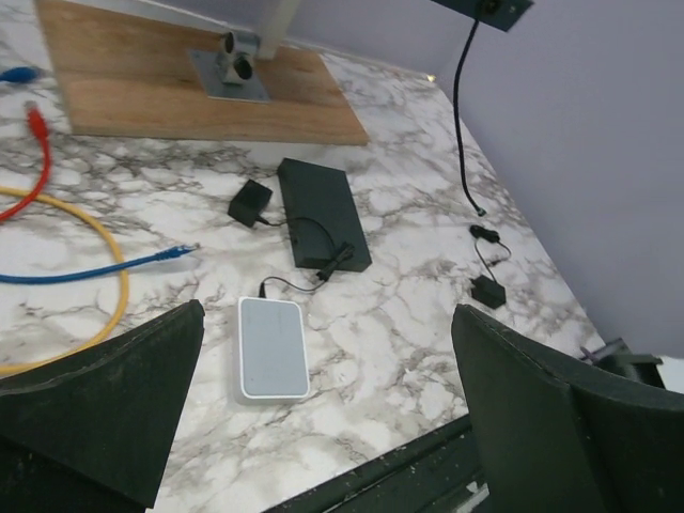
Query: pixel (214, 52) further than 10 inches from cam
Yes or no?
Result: Yes
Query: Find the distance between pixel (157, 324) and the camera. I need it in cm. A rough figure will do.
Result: Roughly 12 centimetres
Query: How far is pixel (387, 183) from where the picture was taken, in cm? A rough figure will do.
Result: Roughly 70 centimetres
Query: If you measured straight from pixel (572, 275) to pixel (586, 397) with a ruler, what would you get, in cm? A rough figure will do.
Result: Roughly 89 centimetres
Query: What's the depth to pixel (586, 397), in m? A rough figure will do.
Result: Roughly 0.07 metres
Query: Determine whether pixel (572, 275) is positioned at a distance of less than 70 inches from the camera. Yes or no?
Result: Yes
